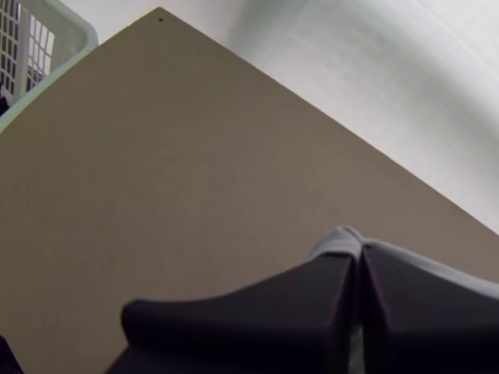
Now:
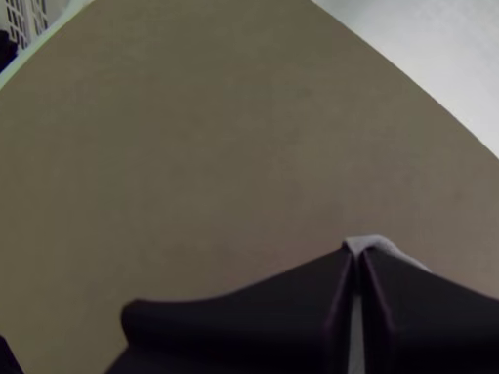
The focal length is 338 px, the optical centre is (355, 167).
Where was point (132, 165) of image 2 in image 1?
[141, 120]
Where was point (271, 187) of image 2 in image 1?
[212, 132]
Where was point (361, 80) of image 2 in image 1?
[254, 86]
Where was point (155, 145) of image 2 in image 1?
[153, 112]
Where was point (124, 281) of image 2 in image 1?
[139, 172]
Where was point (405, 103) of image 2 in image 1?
[280, 97]
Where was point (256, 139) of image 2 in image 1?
[202, 111]
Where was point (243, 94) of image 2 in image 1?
[194, 91]
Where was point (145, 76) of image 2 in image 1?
[142, 82]
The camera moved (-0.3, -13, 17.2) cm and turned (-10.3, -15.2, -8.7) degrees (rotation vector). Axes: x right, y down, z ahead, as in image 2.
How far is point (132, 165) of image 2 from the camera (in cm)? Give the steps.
In image 1: (141, 120)
Lens distortion: too large to triangulate
Estimated depth ~ 15.4 cm
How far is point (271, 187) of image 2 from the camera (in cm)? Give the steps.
In image 1: (212, 132)
Lens distortion: too large to triangulate
Estimated depth ~ 18.9 cm
